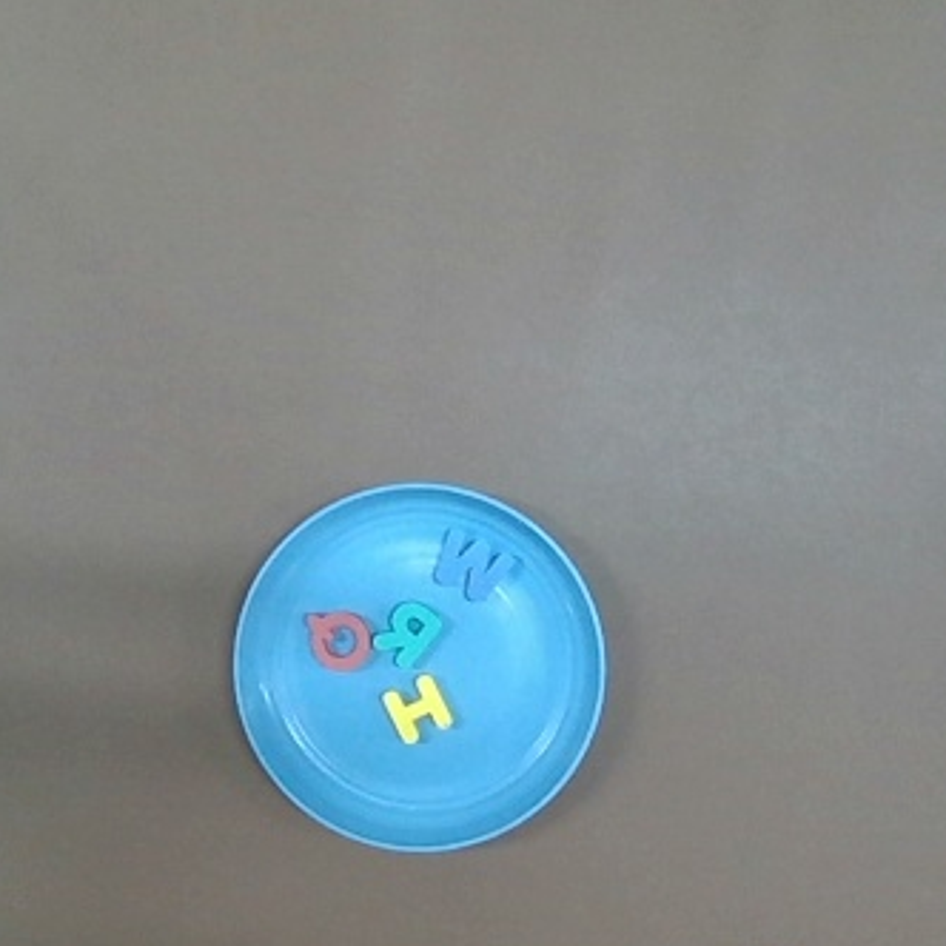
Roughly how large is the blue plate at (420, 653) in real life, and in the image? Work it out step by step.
Real size ~ 19.8 cm
Opposite edges: (235, 668), (605, 668)
Size in pixels = 605 - 235 = 370 px
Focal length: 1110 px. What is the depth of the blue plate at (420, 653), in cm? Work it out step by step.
Distance = focal length * real size / size in pixels = 1110 * 19.8 / 370 = 59.4 cm
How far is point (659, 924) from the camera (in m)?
0.617
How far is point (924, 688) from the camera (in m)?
0.603
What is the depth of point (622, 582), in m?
0.603
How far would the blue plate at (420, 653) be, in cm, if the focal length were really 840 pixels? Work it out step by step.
Distance = focal length * real size / size in pixels = 840 * 19.8 / 370 = 45.0 cm
